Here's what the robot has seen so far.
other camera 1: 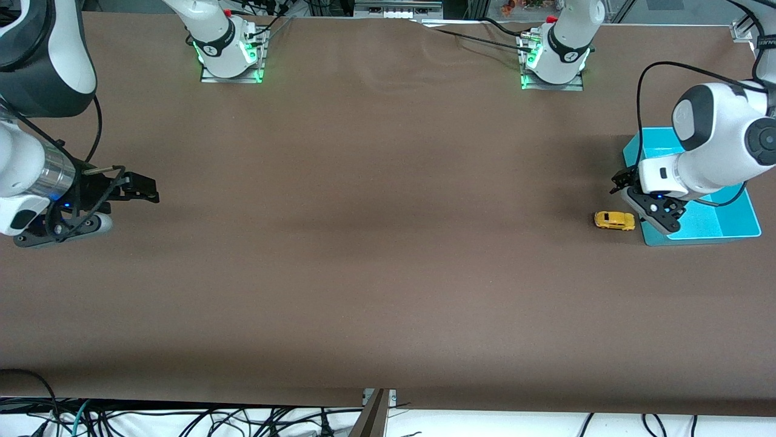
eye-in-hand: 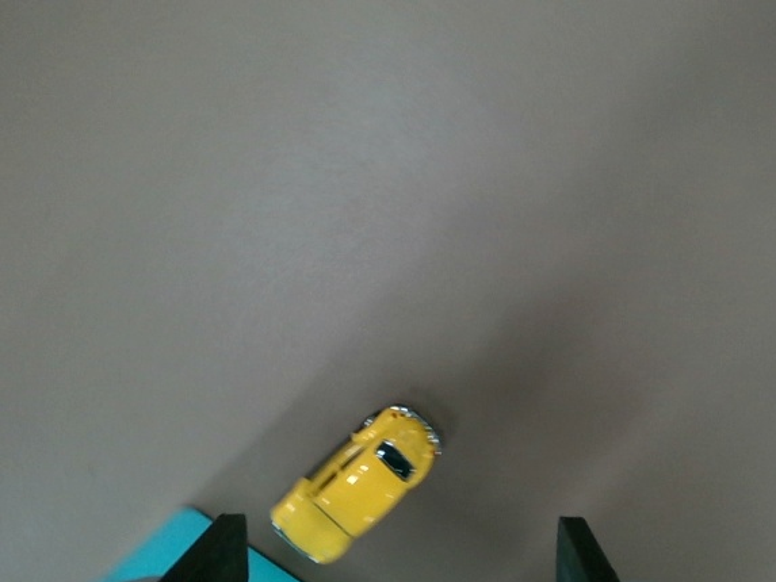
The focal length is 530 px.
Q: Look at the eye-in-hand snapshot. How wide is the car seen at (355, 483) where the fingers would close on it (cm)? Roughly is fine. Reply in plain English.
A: roughly 4 cm
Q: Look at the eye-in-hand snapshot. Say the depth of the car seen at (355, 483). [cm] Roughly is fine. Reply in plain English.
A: 27 cm or so.
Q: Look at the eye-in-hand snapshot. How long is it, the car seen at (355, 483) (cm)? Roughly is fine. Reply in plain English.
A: around 9 cm
